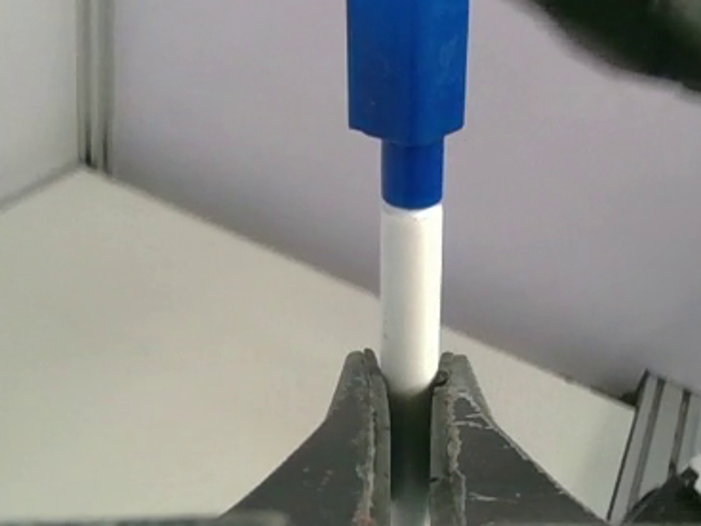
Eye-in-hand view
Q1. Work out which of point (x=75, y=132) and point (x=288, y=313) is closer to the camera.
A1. Point (x=288, y=313)

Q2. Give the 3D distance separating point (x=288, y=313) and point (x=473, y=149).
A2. 25.8 centimeters

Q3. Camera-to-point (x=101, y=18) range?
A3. 96.0 centimeters

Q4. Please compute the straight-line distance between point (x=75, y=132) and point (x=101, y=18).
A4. 15.1 centimeters

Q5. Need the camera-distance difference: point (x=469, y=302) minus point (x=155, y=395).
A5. 19.4 centimeters

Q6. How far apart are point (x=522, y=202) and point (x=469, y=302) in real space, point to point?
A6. 14.4 centimeters

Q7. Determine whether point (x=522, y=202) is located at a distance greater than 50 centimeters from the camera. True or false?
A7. True

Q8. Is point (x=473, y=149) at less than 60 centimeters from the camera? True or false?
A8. False

